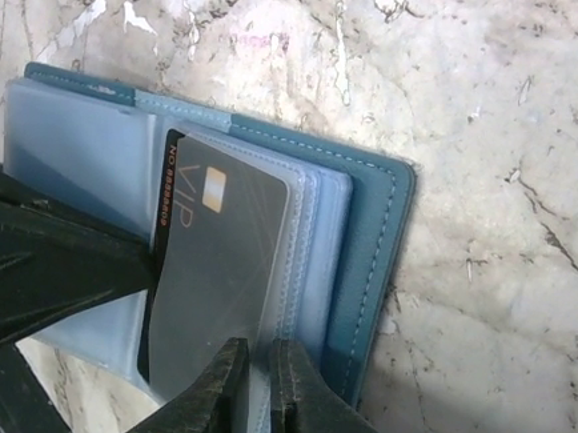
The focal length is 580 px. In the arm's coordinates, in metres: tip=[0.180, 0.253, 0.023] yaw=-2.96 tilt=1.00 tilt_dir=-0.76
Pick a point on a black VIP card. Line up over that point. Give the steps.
Black VIP card: at (224, 201)
Where the gripper would land: (298, 339)
Offset right in the picture ≈ -0.015 m
Offset up in the picture ≈ 0.037 m
Picture right, in the arm's axes = (cos(yaw), sin(yaw)) = (cos(-2.96), sin(-2.96)) = (-0.984, -0.181)
Picture up, in the arm's axes = (-sin(yaw), cos(yaw)) = (0.181, -0.984)
Move = offset right * picture right + offset up * picture up = -0.015 * (-0.984, -0.181) + 0.037 * (0.181, -0.984) = (0.021, -0.034) m
New position = tip + move = (0.180, 0.253) + (0.021, -0.034) = (0.201, 0.219) m
Distance to move = sqrt(0.021^2 + (-0.034)^2) = 0.040 m
Lined up already (within 0.02 m)? 0.040 >= 0.02, so no
